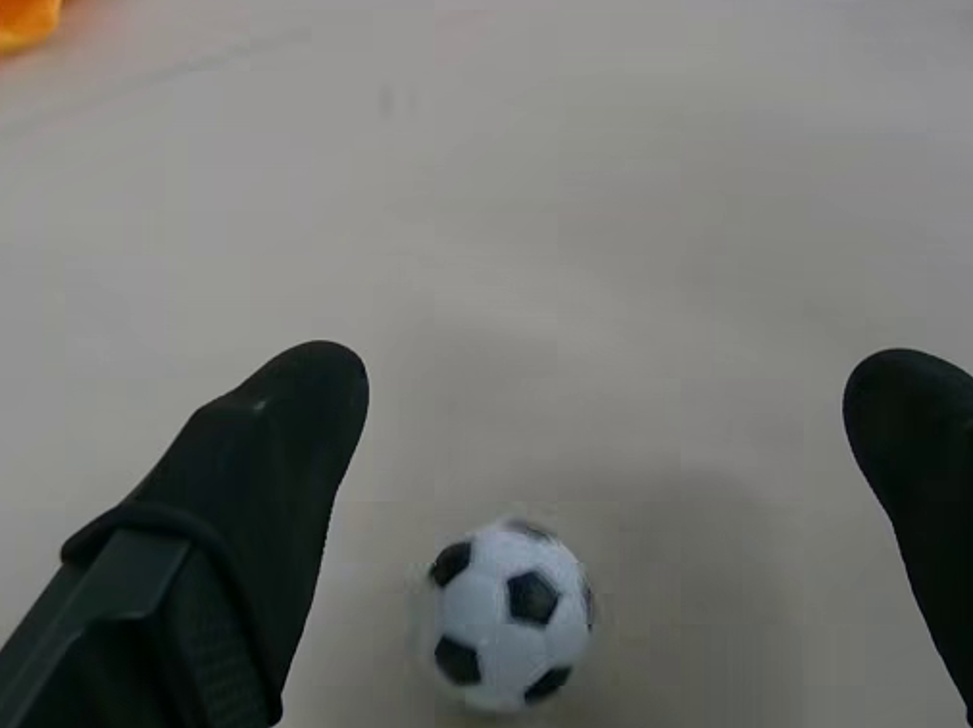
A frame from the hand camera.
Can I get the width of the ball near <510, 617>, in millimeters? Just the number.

23

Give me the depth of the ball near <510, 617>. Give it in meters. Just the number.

0.094

